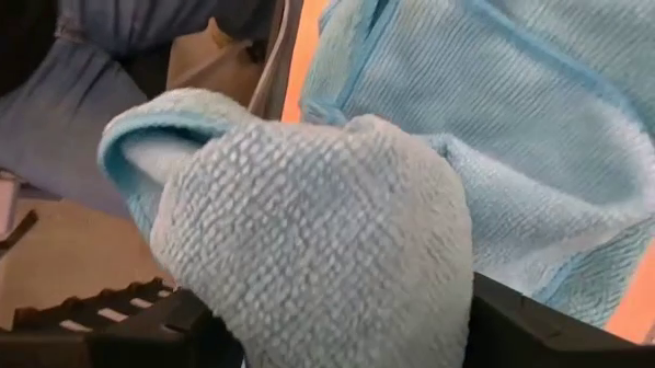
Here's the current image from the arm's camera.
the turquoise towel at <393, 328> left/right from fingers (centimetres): right by 0.7
